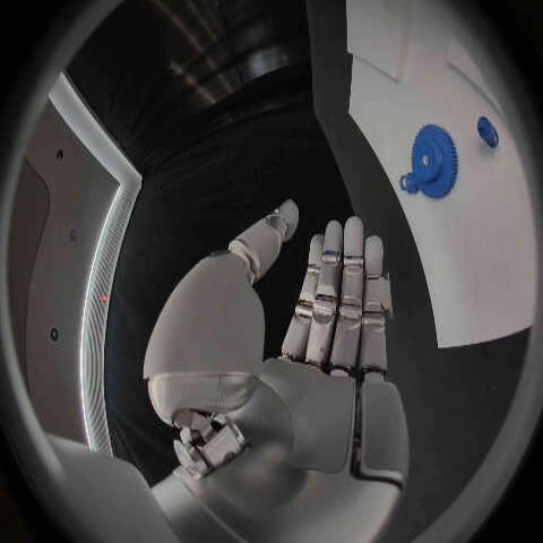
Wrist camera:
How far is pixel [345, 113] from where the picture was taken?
The camera is 272 mm from pixel [345, 113].
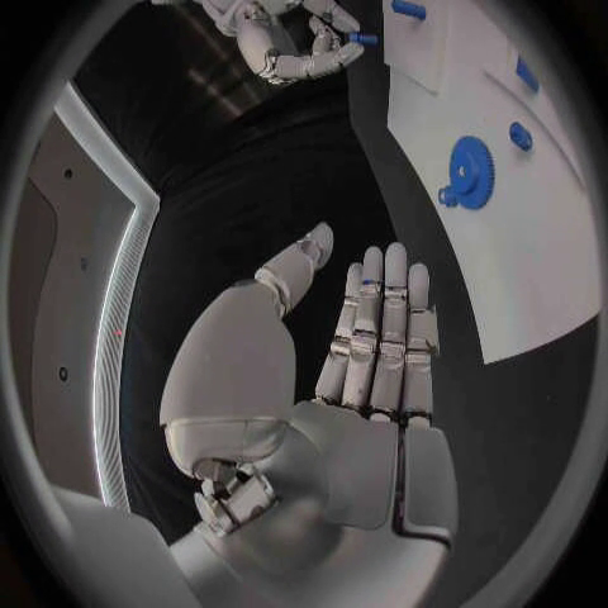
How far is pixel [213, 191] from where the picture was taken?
The camera is 1054 mm from pixel [213, 191].
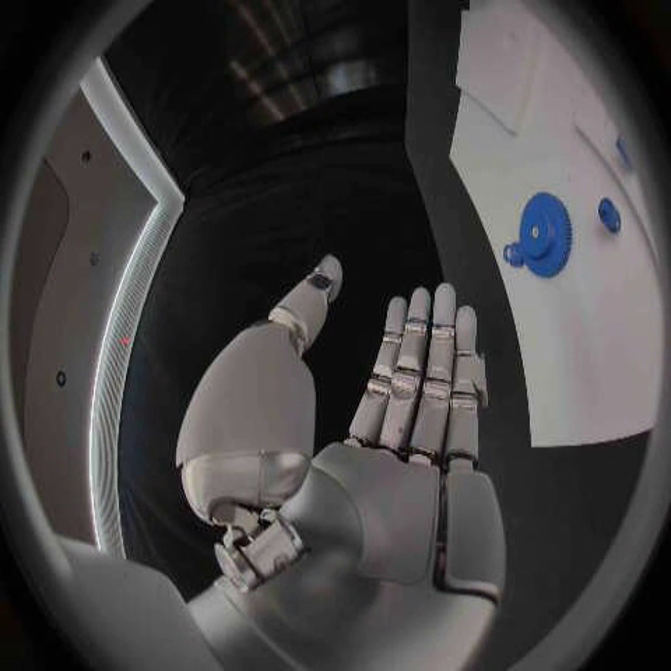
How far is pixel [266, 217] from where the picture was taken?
The camera is 933 mm from pixel [266, 217].
